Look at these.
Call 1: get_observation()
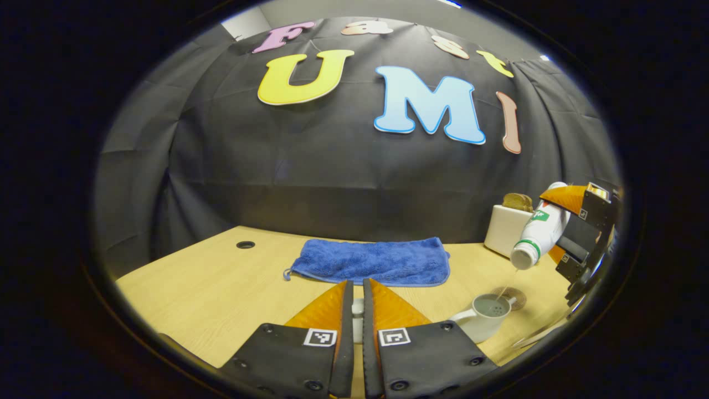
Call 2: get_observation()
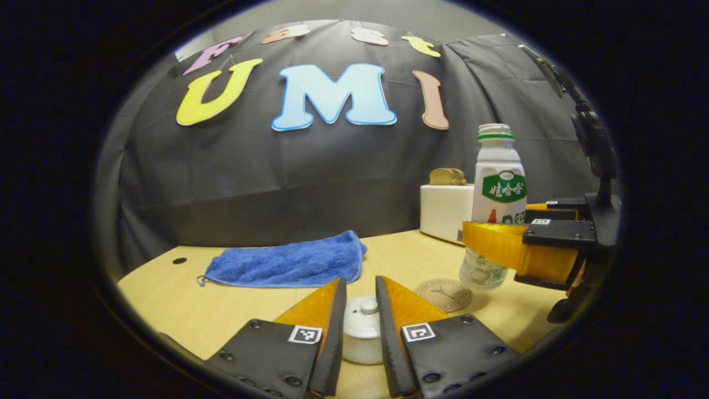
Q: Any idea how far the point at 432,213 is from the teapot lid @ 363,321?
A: I get 50.7 centimeters.
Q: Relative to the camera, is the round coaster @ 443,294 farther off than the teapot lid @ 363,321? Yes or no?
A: yes
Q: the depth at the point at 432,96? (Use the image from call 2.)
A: 59.8 centimeters or so.
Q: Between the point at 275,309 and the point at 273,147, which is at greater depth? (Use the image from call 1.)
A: The point at 273,147 is deeper.
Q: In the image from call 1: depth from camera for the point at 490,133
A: I'd say 51.2 centimeters.
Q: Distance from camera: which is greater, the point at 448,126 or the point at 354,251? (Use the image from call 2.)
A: The point at 448,126 is farther.
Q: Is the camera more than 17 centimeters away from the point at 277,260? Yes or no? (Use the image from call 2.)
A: yes
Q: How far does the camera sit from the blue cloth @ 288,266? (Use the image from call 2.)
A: It's about 34.0 centimeters away.
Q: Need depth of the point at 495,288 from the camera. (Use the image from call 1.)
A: That's 27.6 centimeters.
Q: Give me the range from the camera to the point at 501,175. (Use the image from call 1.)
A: Approximately 55.0 centimeters.
